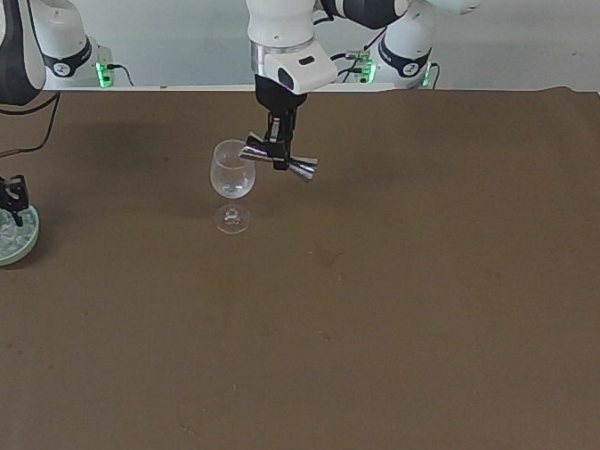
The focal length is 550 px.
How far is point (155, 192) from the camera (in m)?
1.078
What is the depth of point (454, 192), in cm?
108.7
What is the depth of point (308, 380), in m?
0.870
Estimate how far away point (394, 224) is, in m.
1.046
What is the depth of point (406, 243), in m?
1.021
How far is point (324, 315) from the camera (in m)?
0.933
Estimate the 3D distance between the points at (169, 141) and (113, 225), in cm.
23.0
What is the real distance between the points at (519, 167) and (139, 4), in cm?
123.5
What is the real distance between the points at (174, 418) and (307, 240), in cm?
39.1
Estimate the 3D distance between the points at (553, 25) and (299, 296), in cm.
157.7
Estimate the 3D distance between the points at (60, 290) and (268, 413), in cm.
41.2
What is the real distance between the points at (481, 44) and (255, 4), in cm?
156.5
